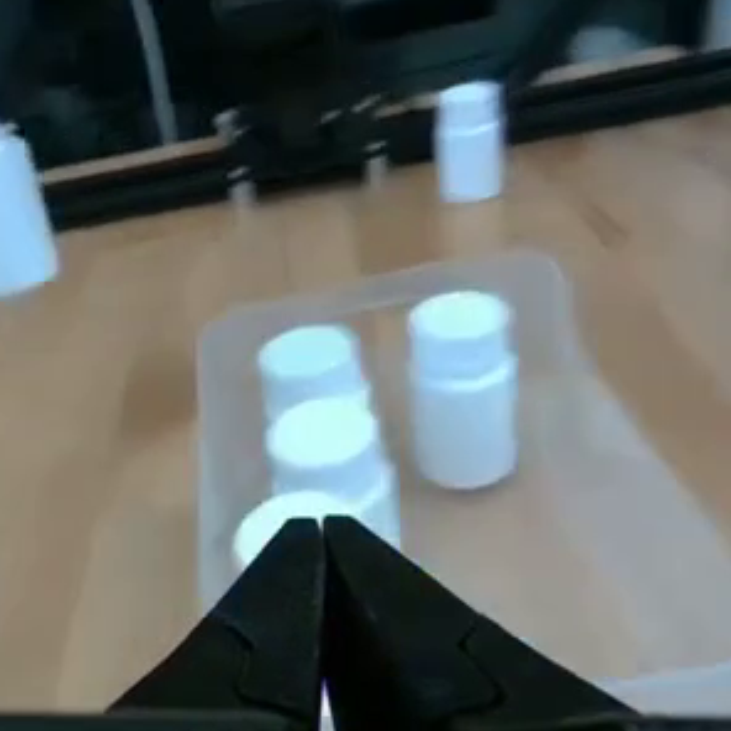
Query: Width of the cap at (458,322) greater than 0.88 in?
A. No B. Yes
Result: B.
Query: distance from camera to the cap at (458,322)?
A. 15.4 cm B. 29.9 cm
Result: B.
